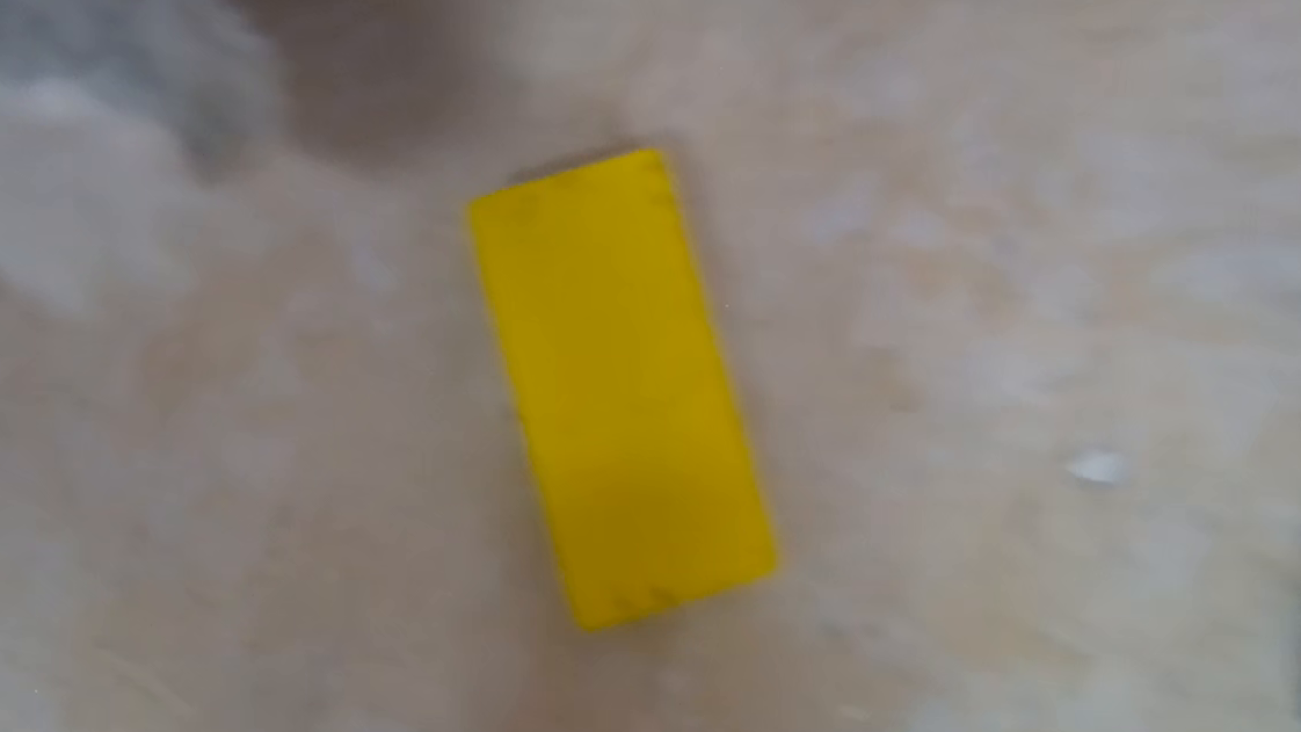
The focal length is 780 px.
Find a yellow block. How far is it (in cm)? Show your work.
Location: (627, 408)
Endpoints: (561, 173), (681, 602)
Apparent span = sqrt((681 - 561)^2 + (602 - 173)^2) = 445 px
Physical span: about 6.0 cm
Distance from the camera = focal length * physical span / apparent span = 780 * 6.0 / 445 = 10.5 cm
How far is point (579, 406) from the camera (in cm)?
11.0
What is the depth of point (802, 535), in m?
0.125
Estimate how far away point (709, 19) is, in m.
0.130
